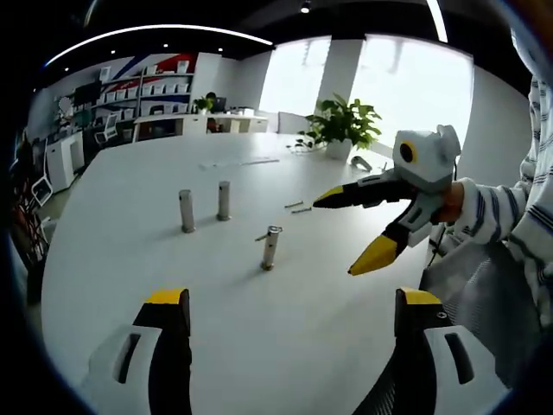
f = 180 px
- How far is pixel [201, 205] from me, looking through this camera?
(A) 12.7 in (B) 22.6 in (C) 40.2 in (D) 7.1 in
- A
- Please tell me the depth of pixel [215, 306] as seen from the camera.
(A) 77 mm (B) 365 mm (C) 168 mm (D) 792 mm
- C
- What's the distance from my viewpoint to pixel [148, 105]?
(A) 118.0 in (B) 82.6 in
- A
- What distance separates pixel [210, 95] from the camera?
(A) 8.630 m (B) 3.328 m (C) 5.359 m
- B
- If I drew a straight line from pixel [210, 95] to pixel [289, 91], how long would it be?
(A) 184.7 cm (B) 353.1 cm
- A
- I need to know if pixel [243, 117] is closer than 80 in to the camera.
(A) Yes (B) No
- B
